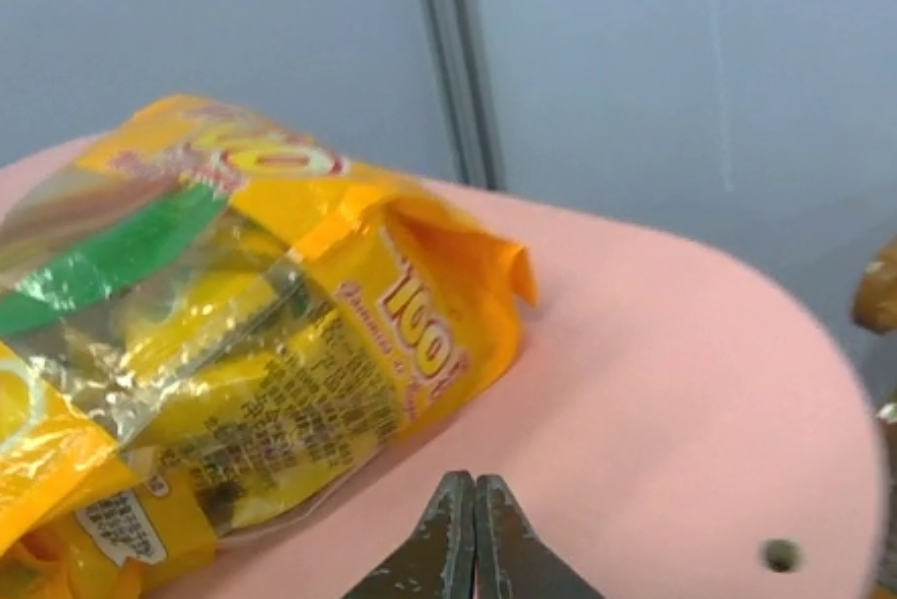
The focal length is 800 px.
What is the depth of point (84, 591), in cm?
15.6
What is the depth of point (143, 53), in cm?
46.9
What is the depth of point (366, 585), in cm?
9.1
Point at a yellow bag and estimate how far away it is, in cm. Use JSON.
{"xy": [220, 307], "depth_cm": 15.9}
